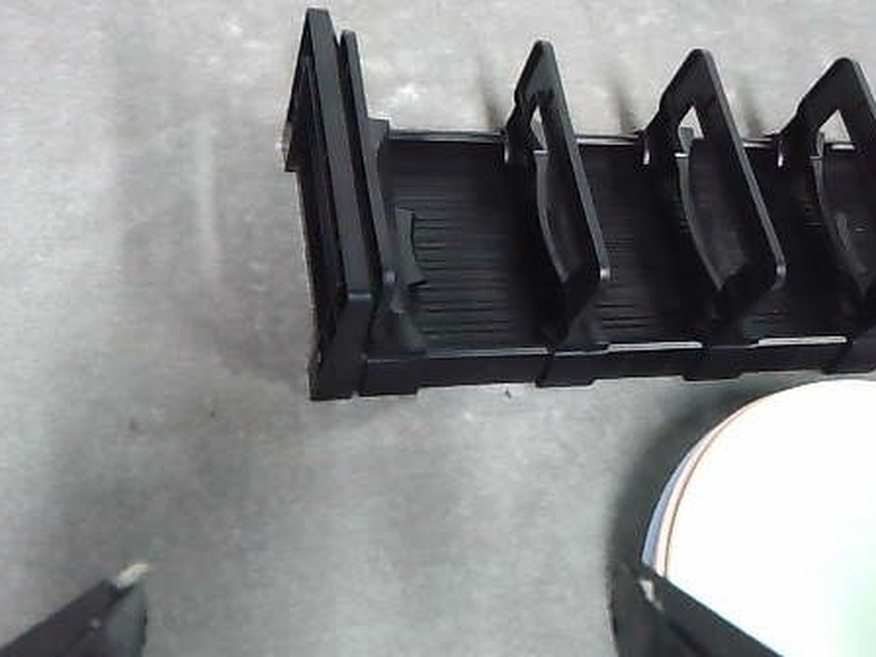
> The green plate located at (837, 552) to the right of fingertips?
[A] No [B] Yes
B
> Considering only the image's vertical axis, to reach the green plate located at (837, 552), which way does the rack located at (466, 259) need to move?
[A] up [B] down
B
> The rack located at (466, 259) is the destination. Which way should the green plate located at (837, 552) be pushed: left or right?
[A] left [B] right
A
